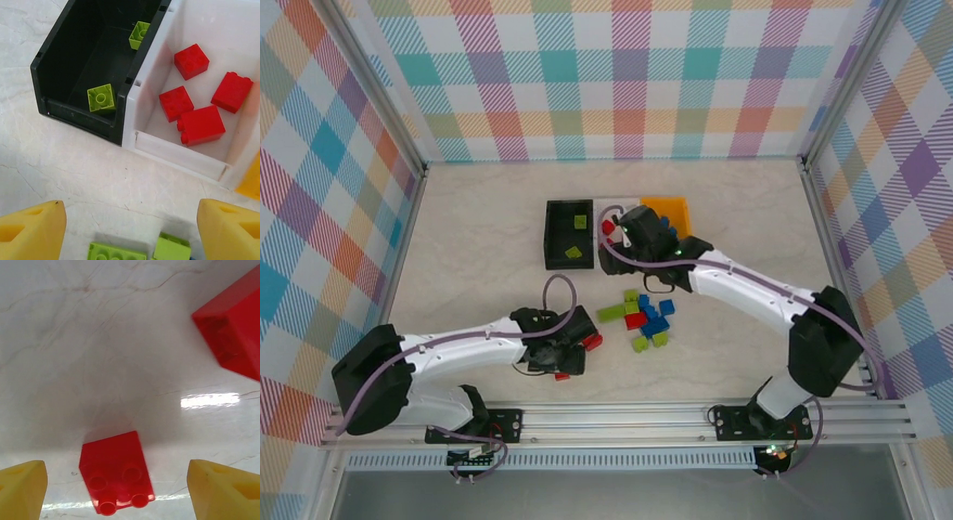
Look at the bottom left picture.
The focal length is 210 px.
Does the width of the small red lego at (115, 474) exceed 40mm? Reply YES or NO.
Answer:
NO
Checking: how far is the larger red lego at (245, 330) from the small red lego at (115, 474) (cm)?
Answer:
8.1
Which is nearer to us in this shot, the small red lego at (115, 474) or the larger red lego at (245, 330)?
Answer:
larger red lego
